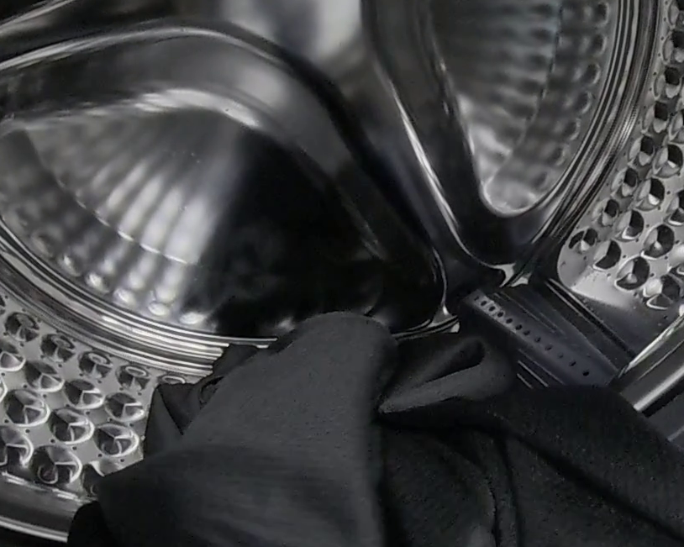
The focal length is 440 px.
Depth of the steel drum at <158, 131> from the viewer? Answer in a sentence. Measured from the camera, the steel drum at <158, 131> is 27.3 centimetres away.
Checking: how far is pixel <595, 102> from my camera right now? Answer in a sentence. Pixel <595, 102> appears at a camera distance of 29.1 centimetres.
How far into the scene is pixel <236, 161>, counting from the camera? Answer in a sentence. From the lens, pixel <236, 161> is about 28.7 centimetres away.
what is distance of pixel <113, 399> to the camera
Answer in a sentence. The distance from the camera to pixel <113, 399> is 24.2 centimetres.
